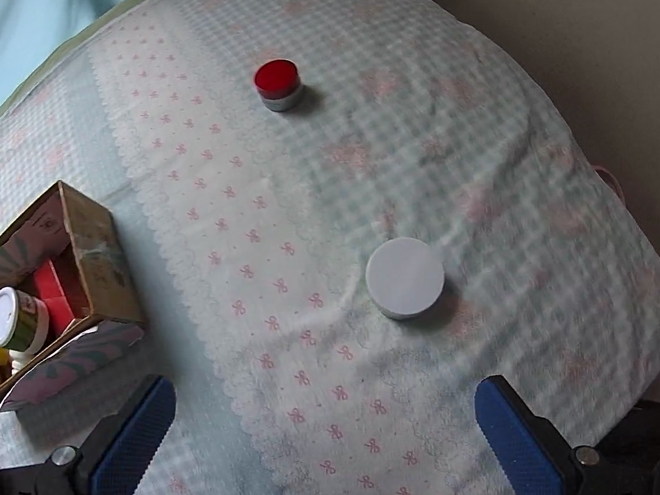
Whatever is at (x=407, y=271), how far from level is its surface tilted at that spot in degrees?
Approximately 2 deg

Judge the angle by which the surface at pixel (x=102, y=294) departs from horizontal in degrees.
Approximately 87 deg

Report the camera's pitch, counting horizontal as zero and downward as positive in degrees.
Approximately 72 deg

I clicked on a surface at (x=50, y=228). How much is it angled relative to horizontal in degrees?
Approximately 89 deg

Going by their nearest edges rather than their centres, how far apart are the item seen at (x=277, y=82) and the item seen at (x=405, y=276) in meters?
Approximately 0.205 m

